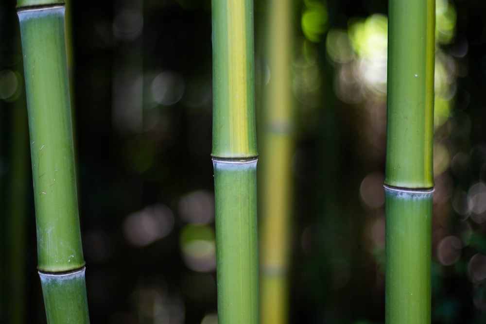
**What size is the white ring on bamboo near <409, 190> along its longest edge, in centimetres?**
4.5 cm.

